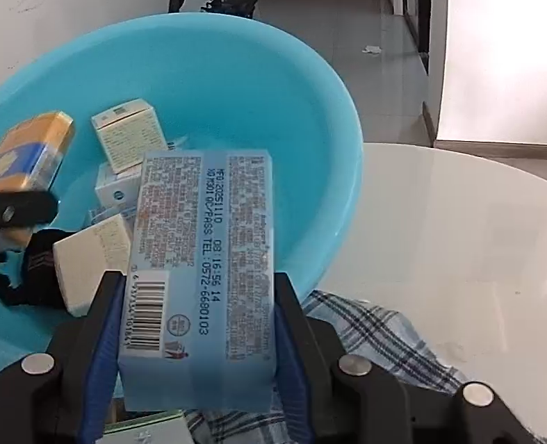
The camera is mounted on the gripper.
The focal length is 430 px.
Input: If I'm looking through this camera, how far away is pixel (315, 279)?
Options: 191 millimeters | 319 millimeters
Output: 191 millimeters
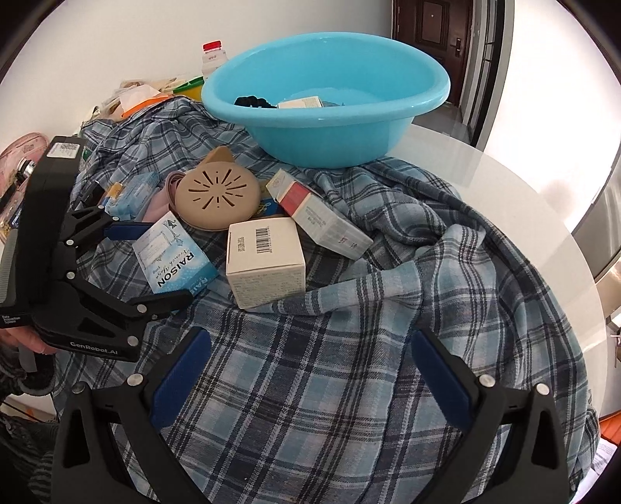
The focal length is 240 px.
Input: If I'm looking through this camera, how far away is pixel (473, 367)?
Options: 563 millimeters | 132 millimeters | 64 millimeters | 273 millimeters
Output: 132 millimeters
